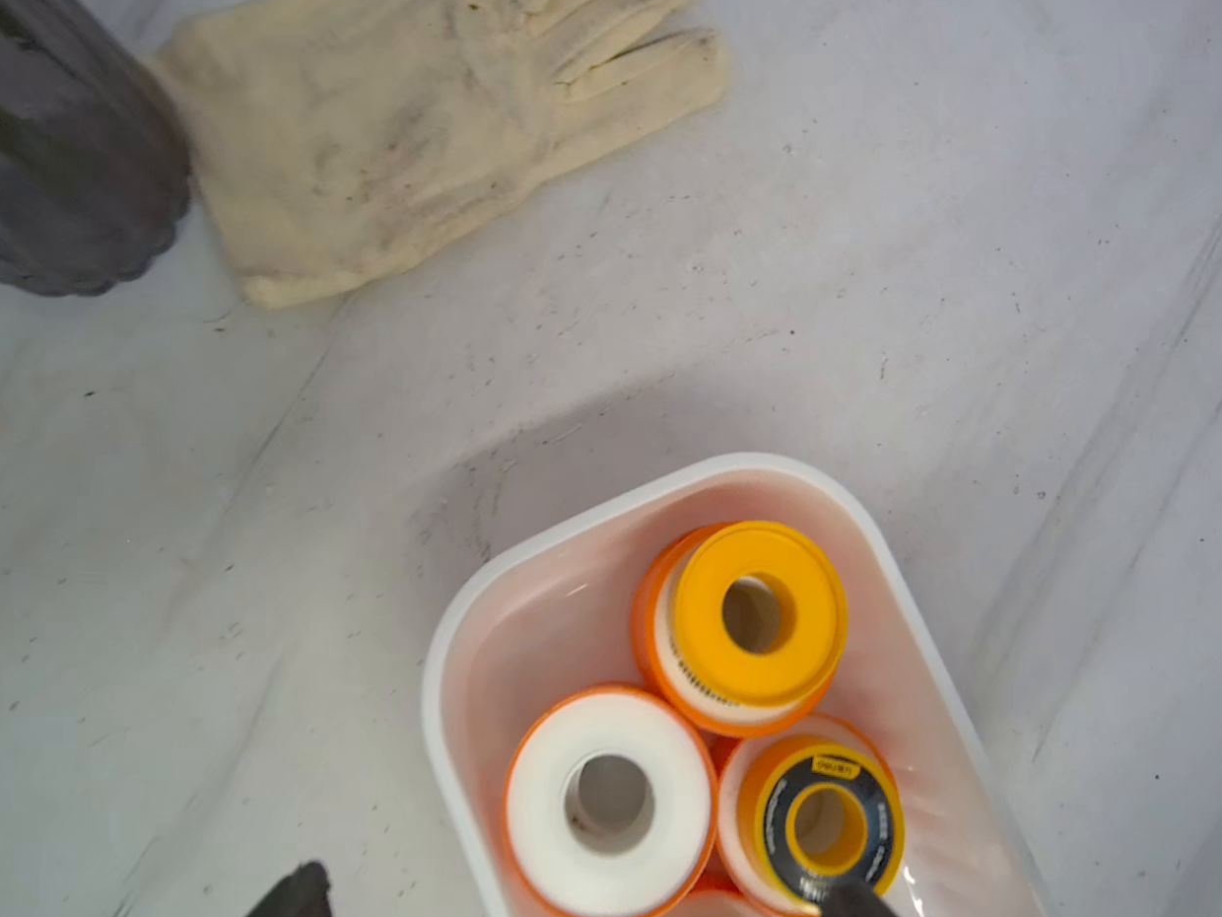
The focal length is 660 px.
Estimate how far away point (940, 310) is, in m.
0.312
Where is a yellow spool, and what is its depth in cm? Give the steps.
Pixel: (761, 606)
Edge pixels: (670, 614), (846, 614)
Apparent span = 846 - 670 = 176 px
Actual span ~ 5.9 cm
Distance = focal length * actual span / apparent span = 660 * 5.9 / 176 = 22.1 cm
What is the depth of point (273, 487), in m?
0.279
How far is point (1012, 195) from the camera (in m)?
0.322
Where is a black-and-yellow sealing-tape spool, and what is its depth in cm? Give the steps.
Pixel: (820, 808)
Edge pixels: (739, 828), (898, 808)
Apparent span = sqrt((898 - 739)**2 + (828 - 808)**2) = 160 px
Actual span ~ 5.8 cm
Distance = focal length * actual span / apparent span = 660 * 5.8 / 160 = 23.9 cm
